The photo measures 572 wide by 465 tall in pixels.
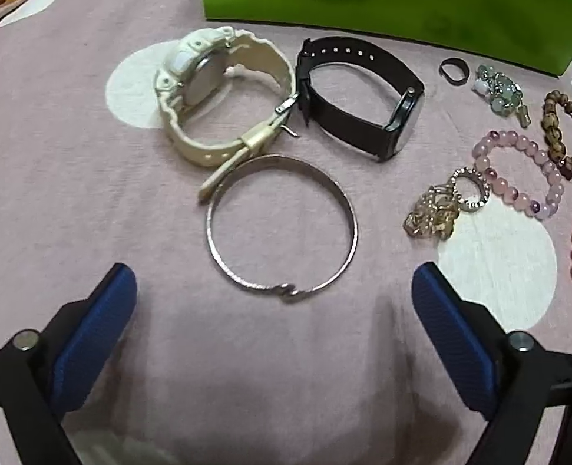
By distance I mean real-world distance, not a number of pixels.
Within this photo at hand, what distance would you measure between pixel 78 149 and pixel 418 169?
0.165m

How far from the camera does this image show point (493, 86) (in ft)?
0.593

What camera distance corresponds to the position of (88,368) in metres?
0.078

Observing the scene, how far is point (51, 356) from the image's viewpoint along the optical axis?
6.6 centimetres

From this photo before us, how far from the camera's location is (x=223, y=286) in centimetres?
13.5

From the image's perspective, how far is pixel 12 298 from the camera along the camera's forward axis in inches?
4.80

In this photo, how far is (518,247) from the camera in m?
0.149

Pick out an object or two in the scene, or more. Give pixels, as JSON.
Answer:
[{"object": "silver bangle", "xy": [282, 230]}]

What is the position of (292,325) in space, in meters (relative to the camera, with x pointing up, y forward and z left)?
(-0.034, 0.131, -0.003)

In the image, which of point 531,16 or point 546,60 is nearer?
point 531,16

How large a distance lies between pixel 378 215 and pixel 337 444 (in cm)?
9.4

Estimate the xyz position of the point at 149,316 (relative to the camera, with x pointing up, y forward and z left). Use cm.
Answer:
(-3.3, 12.8, 5.1)

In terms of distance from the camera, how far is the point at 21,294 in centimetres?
12.3

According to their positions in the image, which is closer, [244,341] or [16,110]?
[244,341]

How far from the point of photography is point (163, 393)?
0.385 ft

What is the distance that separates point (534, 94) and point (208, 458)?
10.72 inches

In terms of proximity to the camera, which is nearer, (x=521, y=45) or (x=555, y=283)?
(x=555, y=283)

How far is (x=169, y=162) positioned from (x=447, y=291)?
0.124 m
